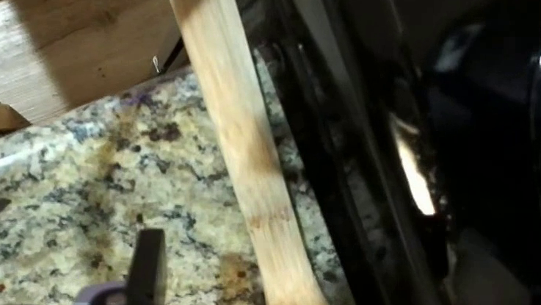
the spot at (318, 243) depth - 22.6 centimetres
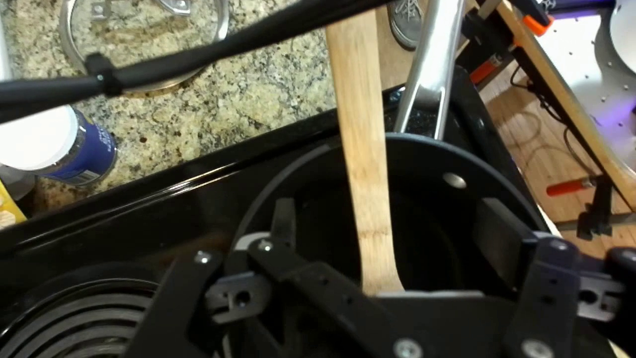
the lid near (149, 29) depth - 40.1 centimetres
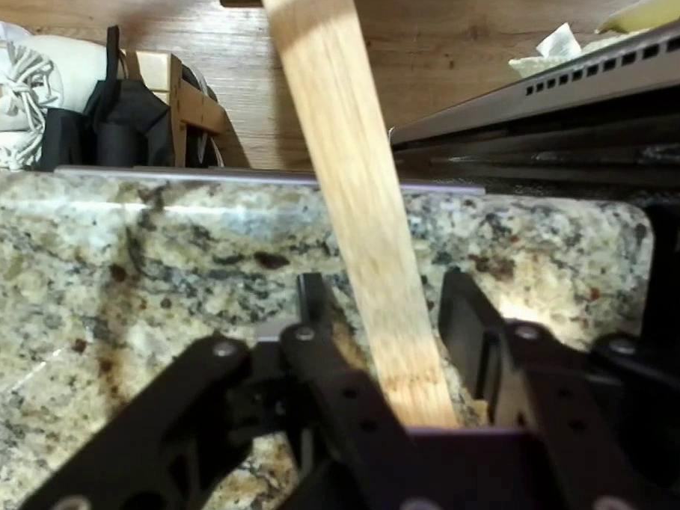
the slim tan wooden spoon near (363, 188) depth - 15.5 centimetres
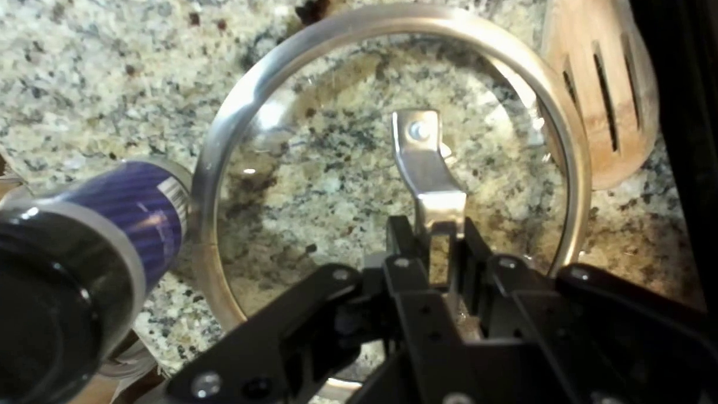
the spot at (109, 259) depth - 10.7 centimetres
